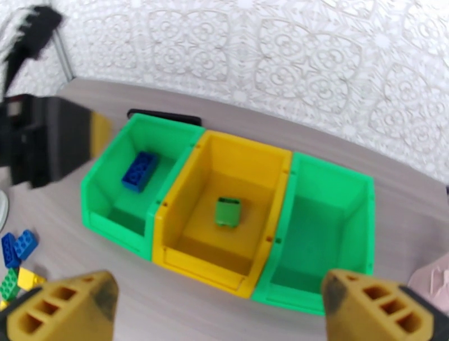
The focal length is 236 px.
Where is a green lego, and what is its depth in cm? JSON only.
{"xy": [229, 212], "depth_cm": 29.6}
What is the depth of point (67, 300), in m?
0.067
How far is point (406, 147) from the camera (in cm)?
37.8
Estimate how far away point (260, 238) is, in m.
0.299
